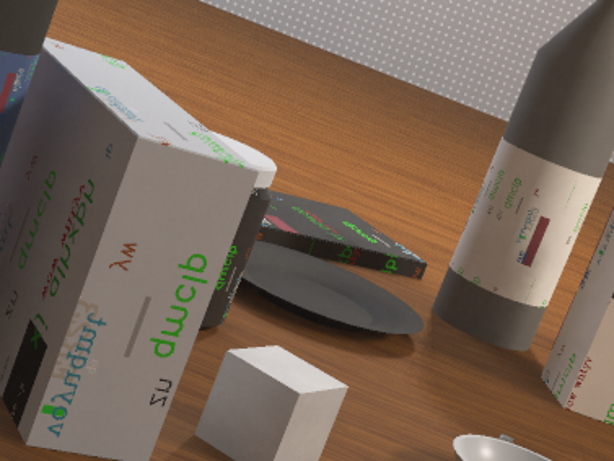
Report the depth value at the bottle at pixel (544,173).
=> 114.5cm
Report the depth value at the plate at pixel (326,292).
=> 111.4cm
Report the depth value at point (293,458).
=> 73.2cm
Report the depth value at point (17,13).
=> 66.3cm
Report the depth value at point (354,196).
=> 160.4cm
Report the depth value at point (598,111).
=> 113.5cm
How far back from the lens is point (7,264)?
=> 72.7cm
